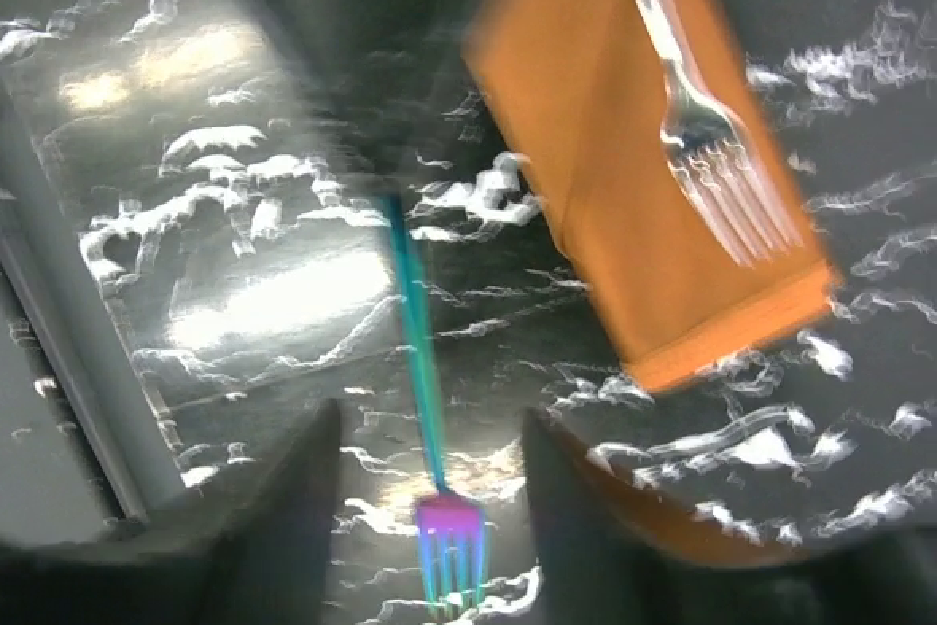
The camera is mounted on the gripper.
I'm aiming for the thin silvery metal utensil near (x=716, y=167): left or right from here? right
Is the robot's tool lined up with the napkin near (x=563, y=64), allowing 3.7 centimetres of error? Return a boolean. false
Looking down the gripper's axis, how far ahead of the tips is the napkin? I need it in centimetres. Roughly is fine. Write numbers in words. thirteen centimetres
What depth does the camera see the thin silvery metal utensil near (x=716, y=167) at? I need it in centimetres. Roughly is fine. Write numbers in words. twenty-three centimetres
